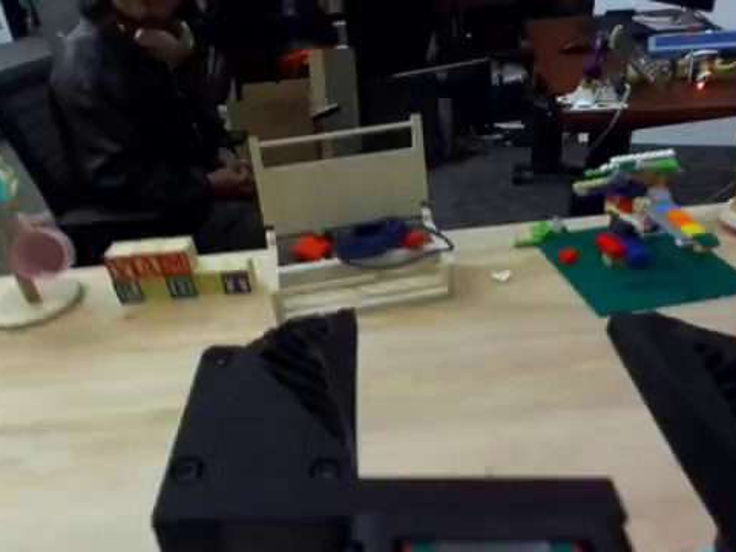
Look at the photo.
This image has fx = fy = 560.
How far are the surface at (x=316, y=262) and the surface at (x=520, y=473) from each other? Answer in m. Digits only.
0.29
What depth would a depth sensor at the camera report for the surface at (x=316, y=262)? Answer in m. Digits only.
0.57
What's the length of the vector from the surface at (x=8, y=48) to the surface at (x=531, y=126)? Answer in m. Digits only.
3.88
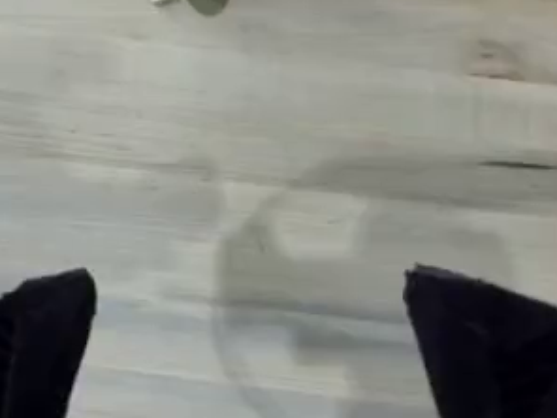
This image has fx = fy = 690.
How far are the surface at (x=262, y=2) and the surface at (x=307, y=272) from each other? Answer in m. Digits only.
0.19
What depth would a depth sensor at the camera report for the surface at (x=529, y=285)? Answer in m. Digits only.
0.50
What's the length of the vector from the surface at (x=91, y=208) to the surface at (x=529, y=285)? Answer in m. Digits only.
0.32
